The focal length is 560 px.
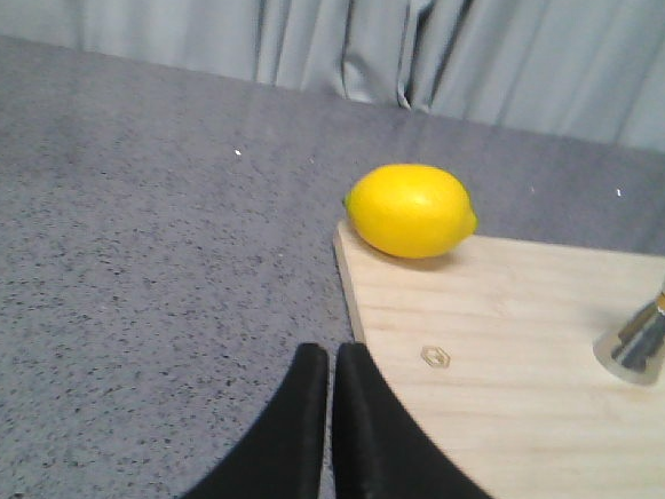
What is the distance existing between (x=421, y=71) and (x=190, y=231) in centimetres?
41.7

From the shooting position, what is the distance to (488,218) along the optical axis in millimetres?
531

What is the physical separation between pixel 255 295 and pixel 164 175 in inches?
6.06

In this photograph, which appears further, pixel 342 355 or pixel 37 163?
pixel 37 163

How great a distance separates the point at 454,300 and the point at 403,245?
0.05m

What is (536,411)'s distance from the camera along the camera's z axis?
1.050ft

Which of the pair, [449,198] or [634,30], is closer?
[449,198]

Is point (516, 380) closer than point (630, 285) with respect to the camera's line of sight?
Yes

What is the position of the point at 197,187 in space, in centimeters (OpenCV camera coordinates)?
(-10.8, -5.0, 45.1)

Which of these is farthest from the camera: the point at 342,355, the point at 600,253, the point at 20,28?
the point at 20,28

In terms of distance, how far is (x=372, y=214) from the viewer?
374 mm

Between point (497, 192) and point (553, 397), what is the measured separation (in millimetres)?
293

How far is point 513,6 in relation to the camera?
688 millimetres

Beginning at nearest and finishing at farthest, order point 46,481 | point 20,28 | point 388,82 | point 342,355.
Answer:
point 342,355, point 46,481, point 20,28, point 388,82

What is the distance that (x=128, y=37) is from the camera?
63.6 cm

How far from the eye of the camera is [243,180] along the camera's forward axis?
479 mm

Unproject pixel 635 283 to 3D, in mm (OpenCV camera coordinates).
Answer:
(246, 27, 463)

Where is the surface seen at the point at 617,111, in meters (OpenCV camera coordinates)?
(0.396, -0.192, 0.783)

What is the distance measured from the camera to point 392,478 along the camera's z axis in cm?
7.1

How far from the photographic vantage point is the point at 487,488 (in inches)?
10.77

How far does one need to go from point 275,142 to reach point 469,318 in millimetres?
278

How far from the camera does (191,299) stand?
13.65 inches

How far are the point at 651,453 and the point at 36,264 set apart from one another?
0.36 meters
